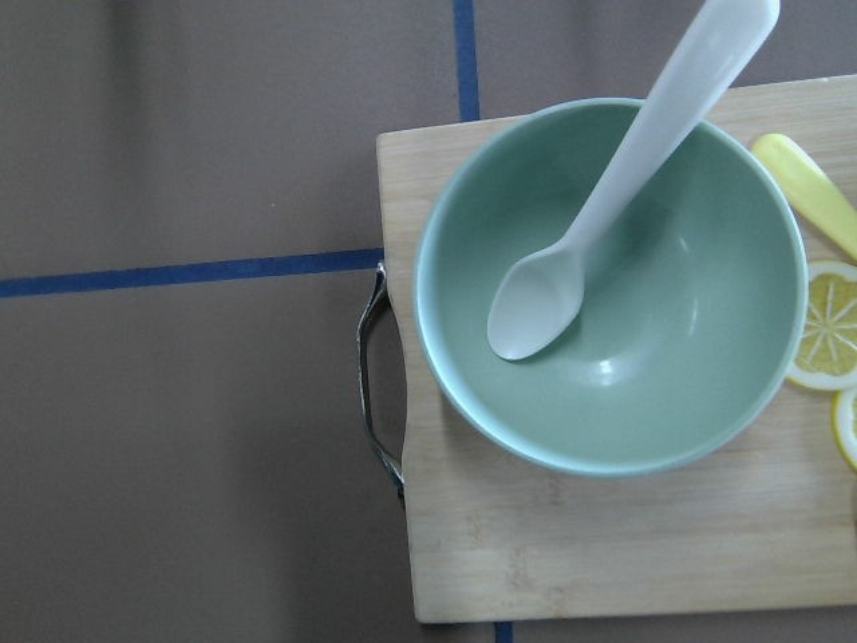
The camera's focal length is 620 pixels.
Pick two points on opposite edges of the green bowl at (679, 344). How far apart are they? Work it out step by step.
Physical size ≈ 13.6 cm
Edges: (424, 229), (795, 349)
Size in the image = sqrt((795 - 424)^2 + (349 - 229)^2) = 390 px
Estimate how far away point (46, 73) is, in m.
0.343
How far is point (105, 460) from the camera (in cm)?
33.1
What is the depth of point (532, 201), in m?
0.266
